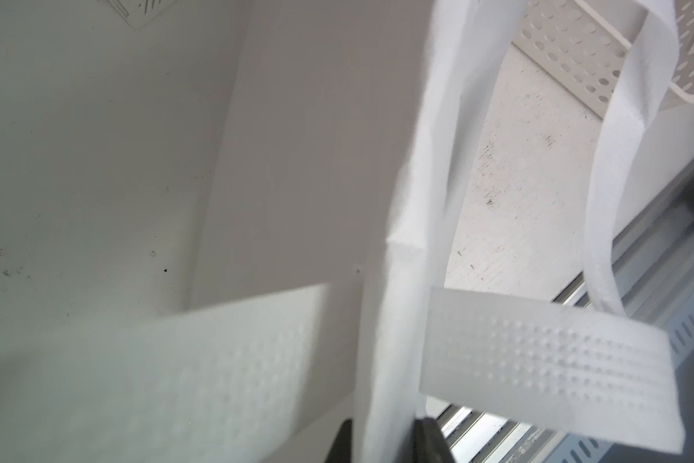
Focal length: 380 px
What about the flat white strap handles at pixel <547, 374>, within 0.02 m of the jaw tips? no
